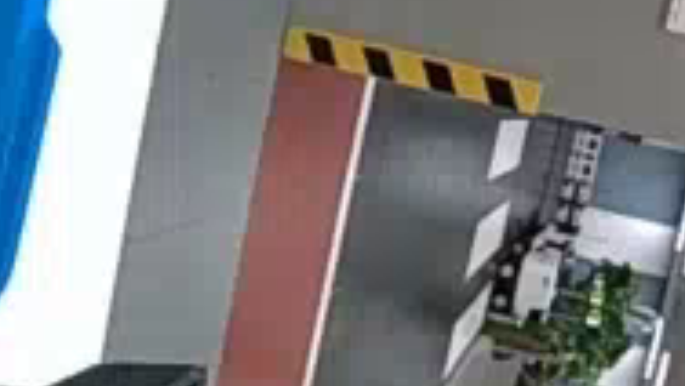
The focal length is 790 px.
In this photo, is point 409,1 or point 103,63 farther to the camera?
point 409,1

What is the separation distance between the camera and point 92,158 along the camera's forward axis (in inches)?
20.24

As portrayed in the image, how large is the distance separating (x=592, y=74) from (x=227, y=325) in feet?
4.905

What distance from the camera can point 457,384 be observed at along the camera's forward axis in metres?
7.571

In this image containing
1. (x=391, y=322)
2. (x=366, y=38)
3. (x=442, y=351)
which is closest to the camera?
(x=366, y=38)

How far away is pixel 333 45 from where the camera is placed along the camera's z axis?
2.394m

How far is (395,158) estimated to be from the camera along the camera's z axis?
4.079 m

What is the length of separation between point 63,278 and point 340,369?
3.677 m

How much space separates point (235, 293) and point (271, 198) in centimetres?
34.6

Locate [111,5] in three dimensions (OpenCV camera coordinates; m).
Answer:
(-0.132, -0.111, 0.489)

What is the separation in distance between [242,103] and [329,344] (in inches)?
71.03

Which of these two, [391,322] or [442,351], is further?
[442,351]

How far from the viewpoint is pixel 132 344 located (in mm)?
2140

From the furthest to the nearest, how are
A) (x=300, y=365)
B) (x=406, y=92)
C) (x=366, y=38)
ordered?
(x=406, y=92), (x=300, y=365), (x=366, y=38)

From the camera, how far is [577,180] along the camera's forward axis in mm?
13952

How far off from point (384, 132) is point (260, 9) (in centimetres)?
161.1

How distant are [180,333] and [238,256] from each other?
0.459m

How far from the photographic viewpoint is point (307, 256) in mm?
3347

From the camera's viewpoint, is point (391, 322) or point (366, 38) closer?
point (366, 38)

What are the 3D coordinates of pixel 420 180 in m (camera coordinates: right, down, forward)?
(0.474, -0.077, 4.665)

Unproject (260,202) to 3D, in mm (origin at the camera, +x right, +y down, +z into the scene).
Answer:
(-264, 27, 2816)

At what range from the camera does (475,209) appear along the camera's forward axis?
6697 mm

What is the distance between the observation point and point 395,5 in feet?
7.583
